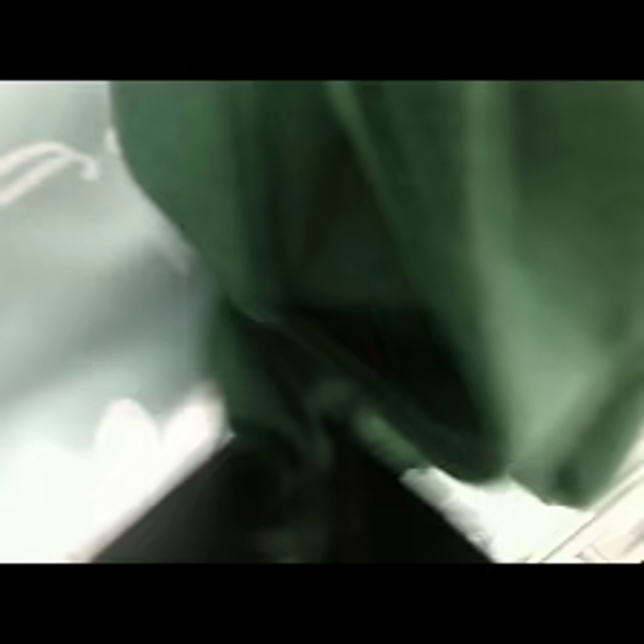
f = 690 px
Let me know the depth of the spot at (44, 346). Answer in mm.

The depth is 134 mm.

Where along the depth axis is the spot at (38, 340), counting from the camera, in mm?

Looks like 132 mm.

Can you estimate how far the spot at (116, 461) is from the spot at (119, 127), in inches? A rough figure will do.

Looks like 3 in.

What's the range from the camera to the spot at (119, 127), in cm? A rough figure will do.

The depth is 12 cm.

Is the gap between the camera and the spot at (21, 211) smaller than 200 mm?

Yes

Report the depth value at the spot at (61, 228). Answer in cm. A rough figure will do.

12 cm from the camera.

